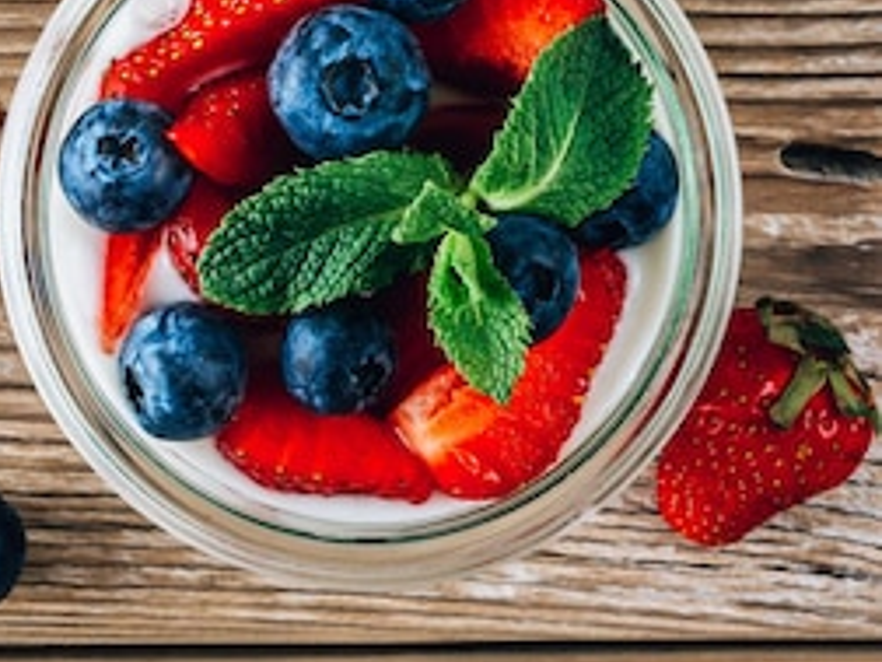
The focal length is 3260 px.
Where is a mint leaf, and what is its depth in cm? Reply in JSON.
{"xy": [323, 232], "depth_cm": 33.9}
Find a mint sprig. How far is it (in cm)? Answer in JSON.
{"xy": [446, 215], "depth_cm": 33.8}
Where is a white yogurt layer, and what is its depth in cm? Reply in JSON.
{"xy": [173, 285], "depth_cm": 36.2}
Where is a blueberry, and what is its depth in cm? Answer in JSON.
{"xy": [348, 82], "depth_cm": 34.0}
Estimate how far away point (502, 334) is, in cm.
33.3
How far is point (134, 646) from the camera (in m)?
0.402
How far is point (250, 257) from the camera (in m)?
0.338
